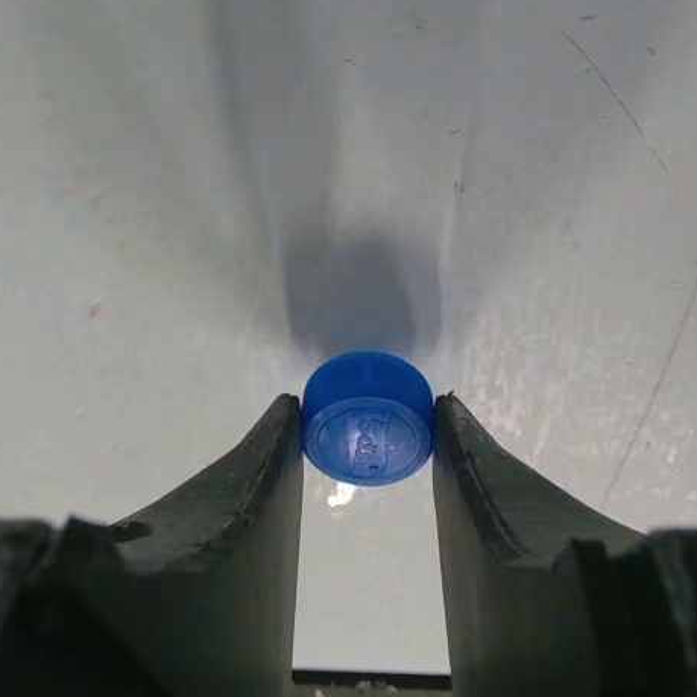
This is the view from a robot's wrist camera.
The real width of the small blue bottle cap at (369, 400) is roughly 2.7 centimeters.
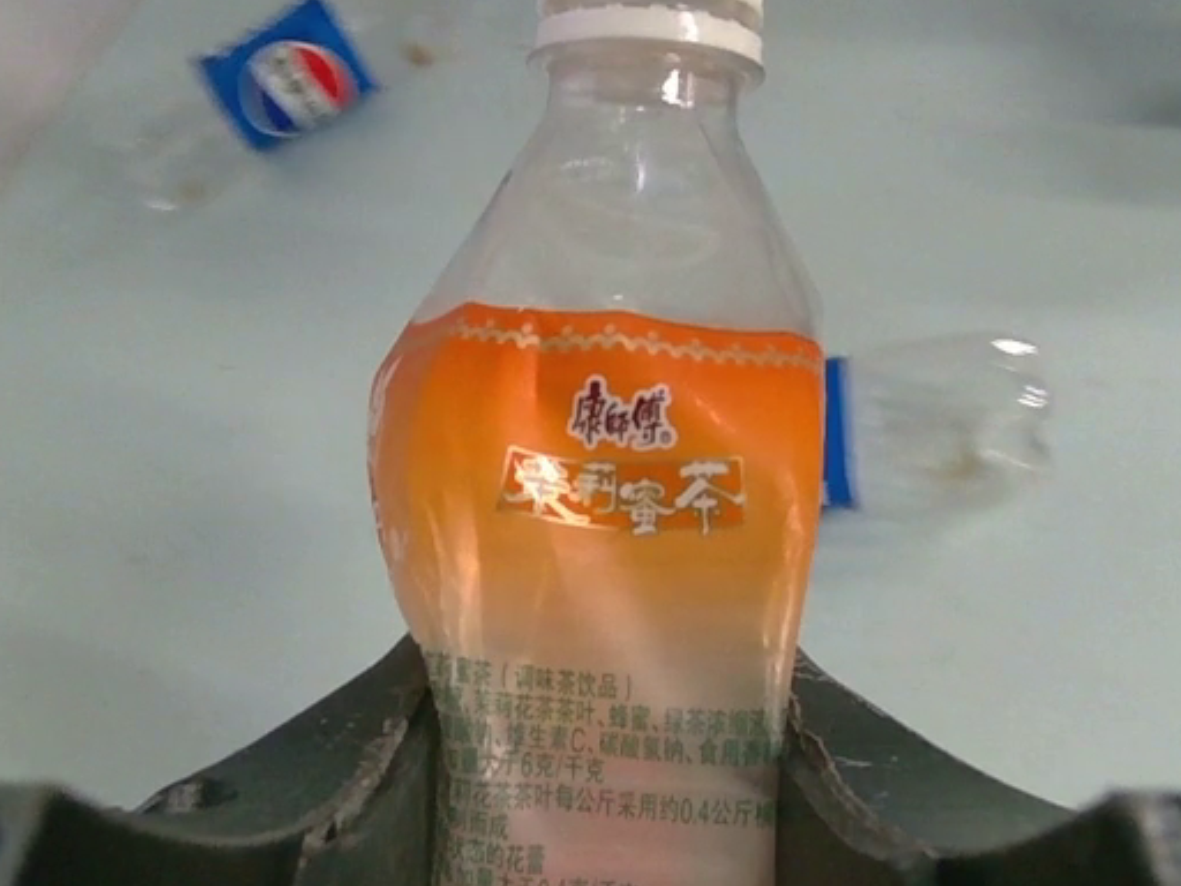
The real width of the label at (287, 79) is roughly 7.5 centimeters.
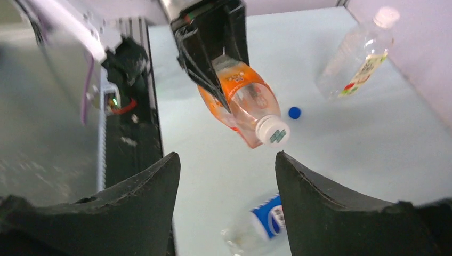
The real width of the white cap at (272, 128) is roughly 3.4 centimeters.
